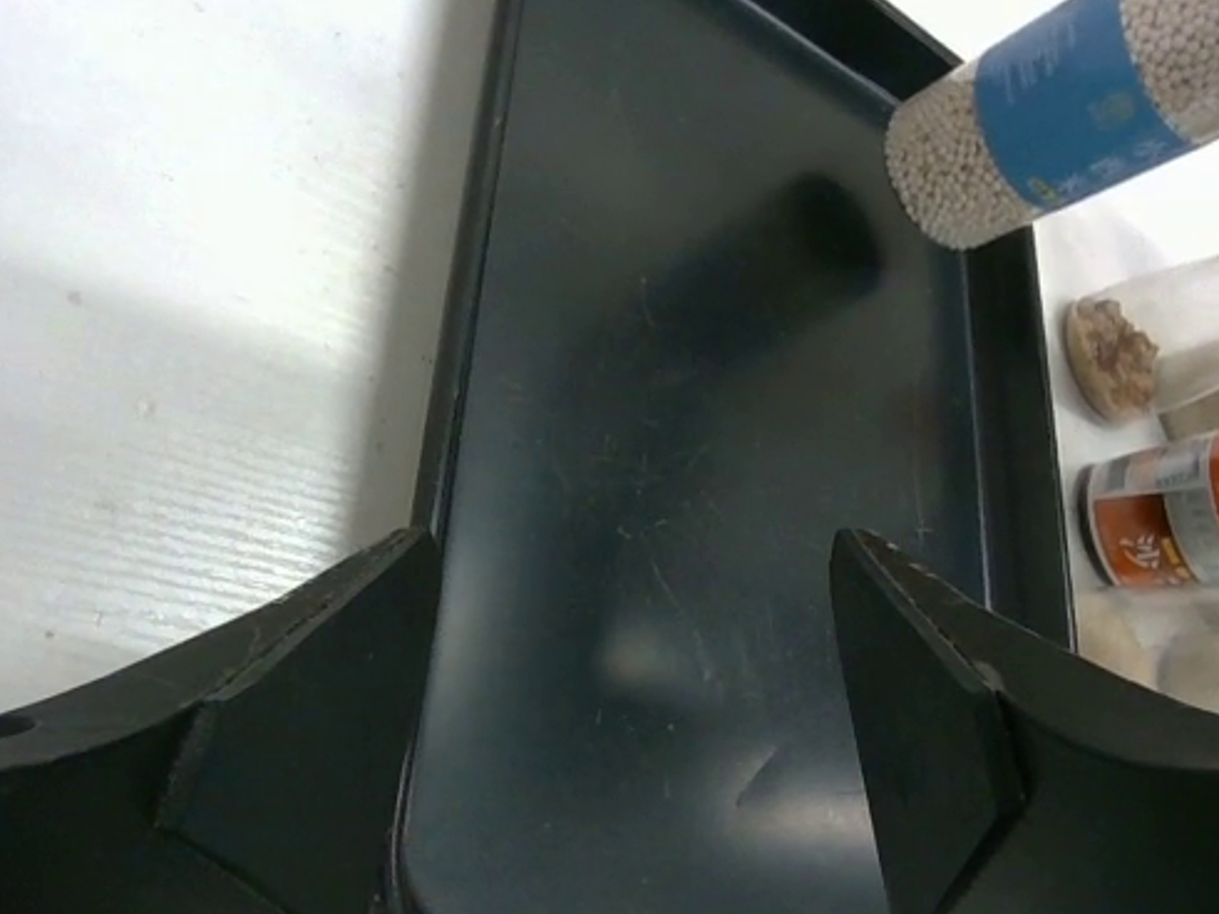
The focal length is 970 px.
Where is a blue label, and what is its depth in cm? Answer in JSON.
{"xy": [1068, 120], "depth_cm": 29.6}
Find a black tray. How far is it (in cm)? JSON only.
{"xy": [716, 361], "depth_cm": 29.3}
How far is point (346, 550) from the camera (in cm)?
20.7
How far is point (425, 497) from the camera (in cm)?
19.6
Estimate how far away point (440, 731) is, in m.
0.208
